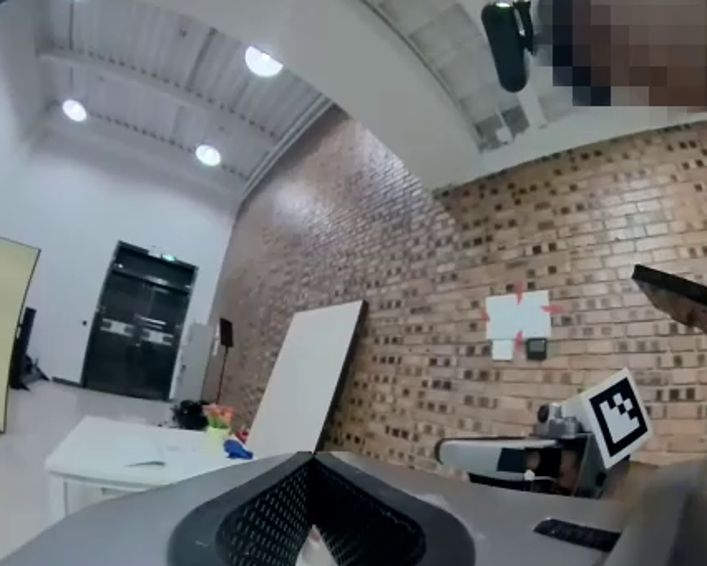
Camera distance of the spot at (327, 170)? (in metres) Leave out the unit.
3.111
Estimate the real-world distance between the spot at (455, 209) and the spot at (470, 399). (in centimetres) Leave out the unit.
112.0
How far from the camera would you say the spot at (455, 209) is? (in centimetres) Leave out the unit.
159.2
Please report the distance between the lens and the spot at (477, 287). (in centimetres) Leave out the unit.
132.0
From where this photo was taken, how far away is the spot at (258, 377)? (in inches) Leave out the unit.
102.6
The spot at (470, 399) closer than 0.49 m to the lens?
No
